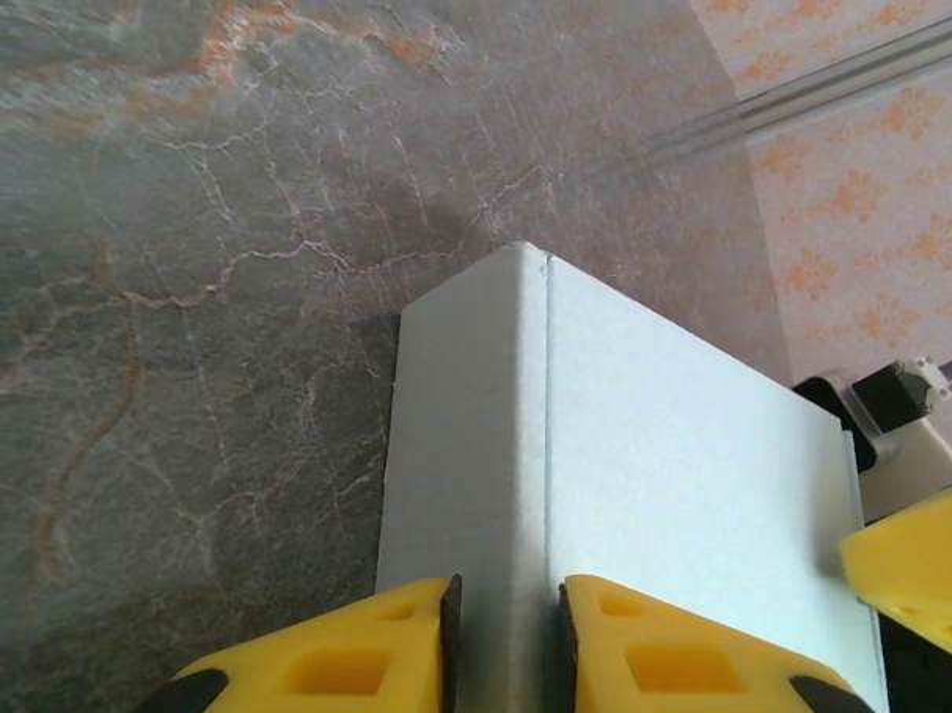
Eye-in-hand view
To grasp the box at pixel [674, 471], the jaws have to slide right.
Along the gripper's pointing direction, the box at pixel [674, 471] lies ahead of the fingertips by 3.7 cm.
